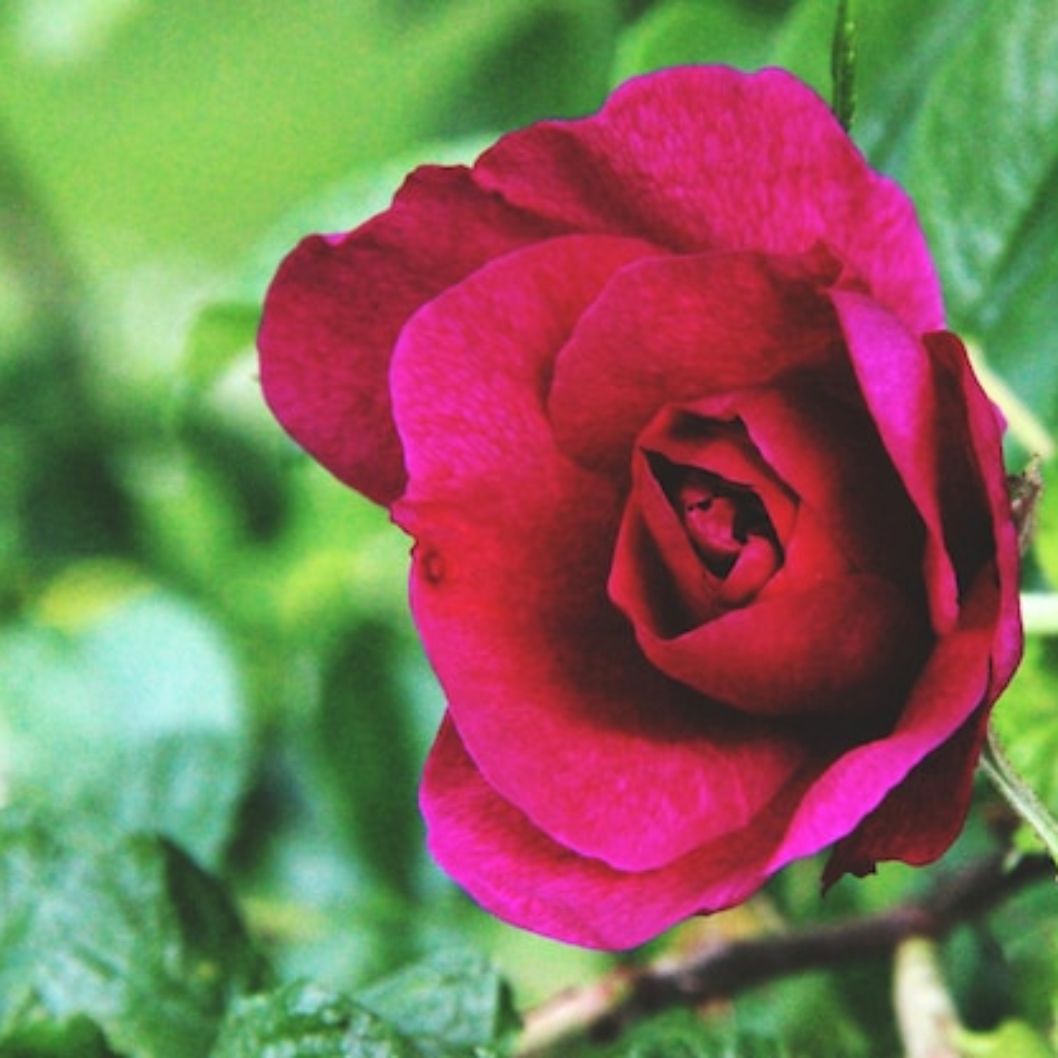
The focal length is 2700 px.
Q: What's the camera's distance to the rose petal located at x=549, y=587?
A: 23.0 cm
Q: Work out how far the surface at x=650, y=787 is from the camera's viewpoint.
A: 22.2 cm
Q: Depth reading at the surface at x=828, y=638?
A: 22.0 cm
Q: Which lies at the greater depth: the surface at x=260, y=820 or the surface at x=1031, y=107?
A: the surface at x=260, y=820
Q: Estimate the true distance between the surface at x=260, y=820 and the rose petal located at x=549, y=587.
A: 17.5 cm
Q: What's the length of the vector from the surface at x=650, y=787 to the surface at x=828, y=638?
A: 1.9 cm
